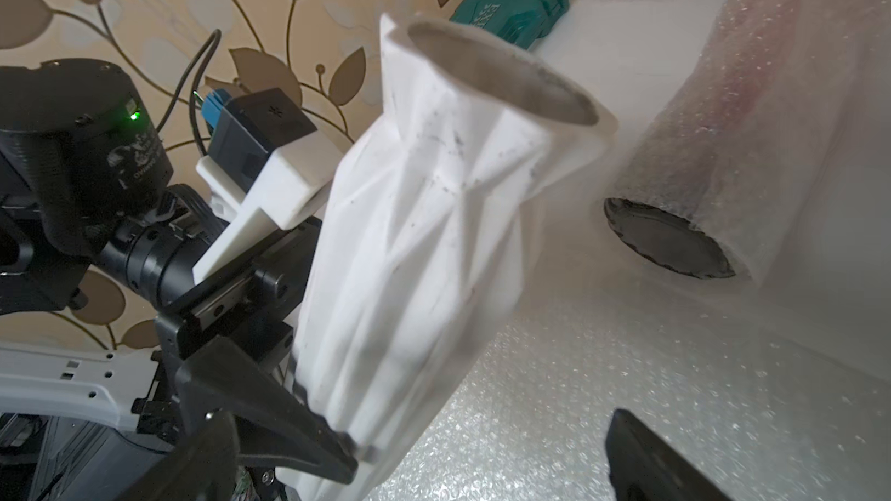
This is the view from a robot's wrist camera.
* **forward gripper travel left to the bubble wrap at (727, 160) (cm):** 18
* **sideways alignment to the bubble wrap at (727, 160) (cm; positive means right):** +21
